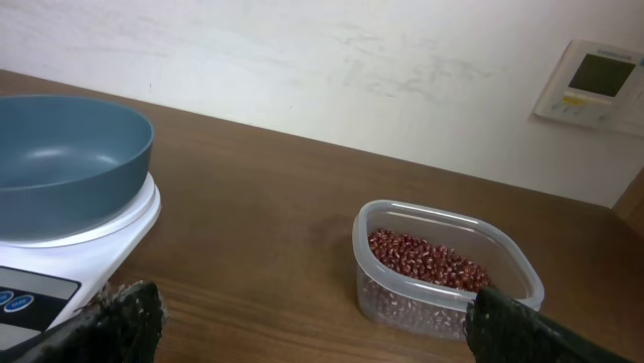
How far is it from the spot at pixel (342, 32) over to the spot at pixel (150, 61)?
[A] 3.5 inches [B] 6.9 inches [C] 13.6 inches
[C]

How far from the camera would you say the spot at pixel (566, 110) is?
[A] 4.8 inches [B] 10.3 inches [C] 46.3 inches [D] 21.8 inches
[D]

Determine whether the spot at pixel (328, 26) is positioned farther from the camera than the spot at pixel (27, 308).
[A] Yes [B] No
[A]

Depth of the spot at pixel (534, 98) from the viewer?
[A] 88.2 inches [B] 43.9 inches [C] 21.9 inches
[C]

